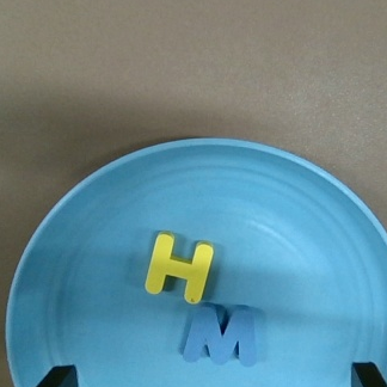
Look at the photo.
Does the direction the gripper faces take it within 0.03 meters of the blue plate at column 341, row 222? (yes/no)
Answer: No
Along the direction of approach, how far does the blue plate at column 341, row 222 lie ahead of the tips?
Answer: 7.0 centimeters
